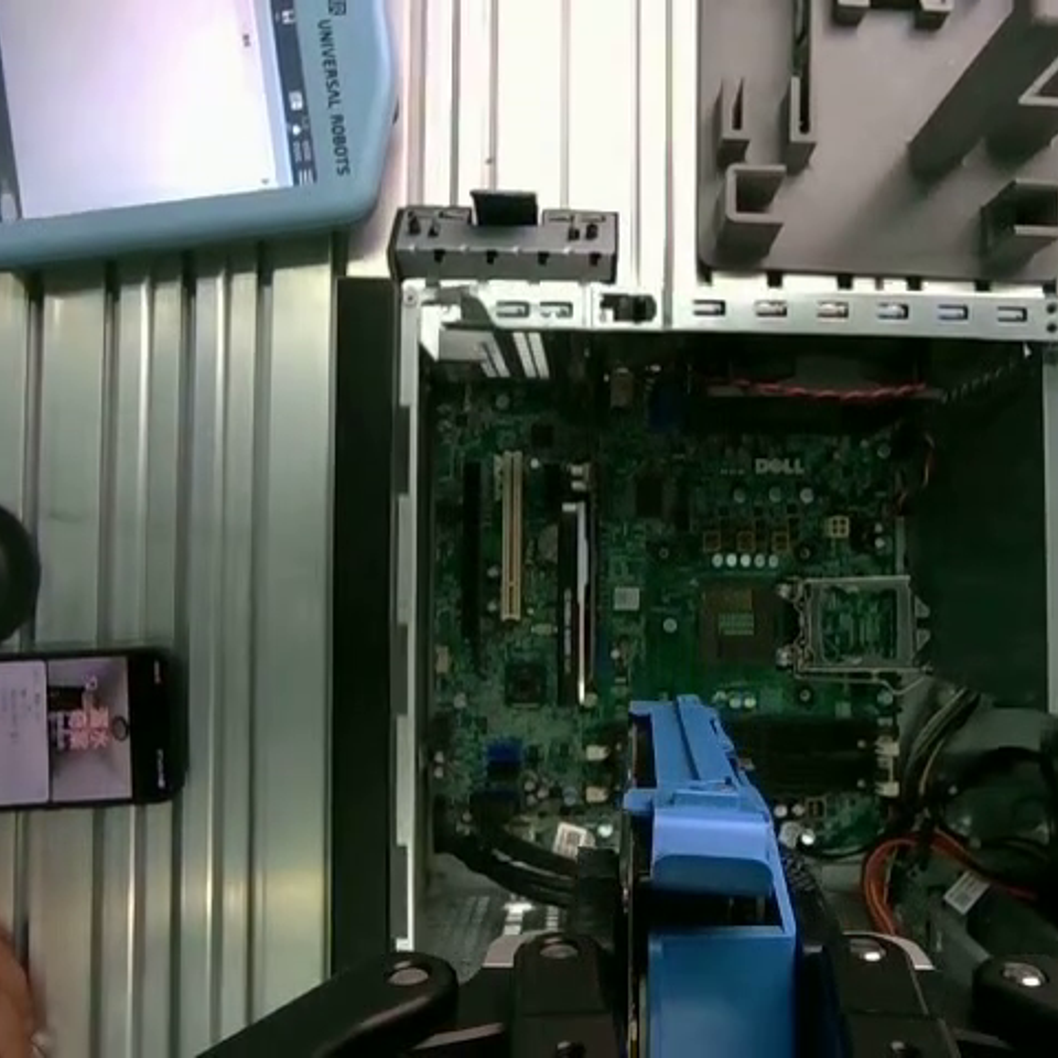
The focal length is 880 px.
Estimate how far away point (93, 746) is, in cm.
44.0
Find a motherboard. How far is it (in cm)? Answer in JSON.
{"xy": [649, 541], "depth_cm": 45.6}
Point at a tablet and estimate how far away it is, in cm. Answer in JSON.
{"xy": [113, 126], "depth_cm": 43.5}
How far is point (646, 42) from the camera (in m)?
0.482
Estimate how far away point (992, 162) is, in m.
0.487
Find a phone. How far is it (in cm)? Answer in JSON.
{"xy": [56, 728], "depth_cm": 43.9}
